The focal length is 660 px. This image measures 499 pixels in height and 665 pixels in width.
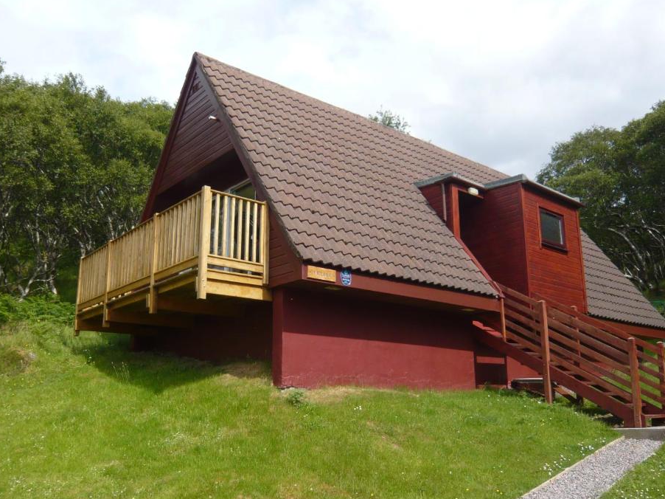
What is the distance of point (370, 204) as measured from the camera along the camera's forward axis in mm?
13653

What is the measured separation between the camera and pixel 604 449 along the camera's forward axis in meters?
10.0

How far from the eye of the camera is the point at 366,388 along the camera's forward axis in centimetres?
1163

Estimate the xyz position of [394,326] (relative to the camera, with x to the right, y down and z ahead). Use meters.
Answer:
(1.22, 1.50, 12.80)

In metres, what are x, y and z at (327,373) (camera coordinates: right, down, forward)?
(-0.08, 2.16, 11.40)

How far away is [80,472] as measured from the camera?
8624mm

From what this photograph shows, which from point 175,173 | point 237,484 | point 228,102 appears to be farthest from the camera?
point 175,173

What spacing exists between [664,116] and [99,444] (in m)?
30.2

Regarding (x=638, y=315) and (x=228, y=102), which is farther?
(x=638, y=315)

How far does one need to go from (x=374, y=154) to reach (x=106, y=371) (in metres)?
7.88

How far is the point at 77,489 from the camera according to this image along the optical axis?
8155 millimetres

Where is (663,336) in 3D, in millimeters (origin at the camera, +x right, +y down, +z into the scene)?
(9659, 2529, 19132)

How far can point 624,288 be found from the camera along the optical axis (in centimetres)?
1937

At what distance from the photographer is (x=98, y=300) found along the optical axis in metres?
14.5

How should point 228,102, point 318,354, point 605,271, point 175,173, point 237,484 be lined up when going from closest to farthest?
point 237,484 < point 318,354 < point 228,102 < point 175,173 < point 605,271

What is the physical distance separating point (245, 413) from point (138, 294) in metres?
4.01

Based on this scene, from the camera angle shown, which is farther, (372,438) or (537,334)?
(537,334)

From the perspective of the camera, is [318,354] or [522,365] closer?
[318,354]

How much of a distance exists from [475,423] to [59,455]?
6231mm

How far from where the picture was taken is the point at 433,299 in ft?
41.6

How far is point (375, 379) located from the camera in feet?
39.6

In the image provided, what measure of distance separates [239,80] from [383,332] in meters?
6.53

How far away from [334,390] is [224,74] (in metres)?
7.45
